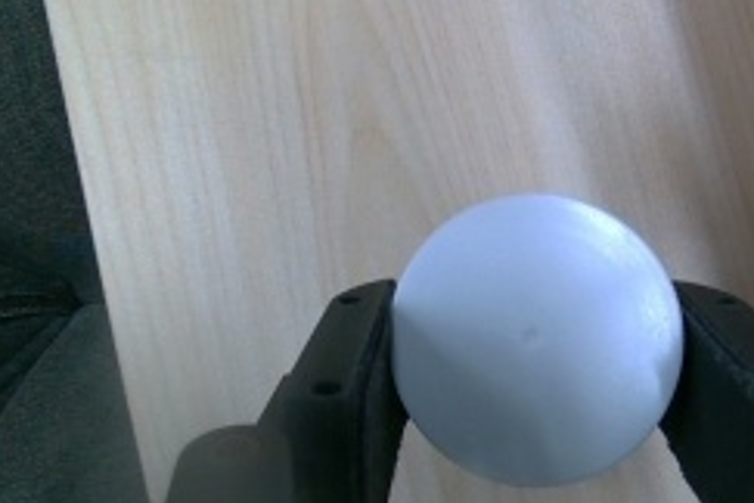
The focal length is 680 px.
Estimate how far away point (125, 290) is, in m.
0.161
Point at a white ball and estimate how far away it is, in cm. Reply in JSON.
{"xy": [538, 315], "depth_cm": 8.0}
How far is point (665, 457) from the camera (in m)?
0.147
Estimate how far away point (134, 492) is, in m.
0.236
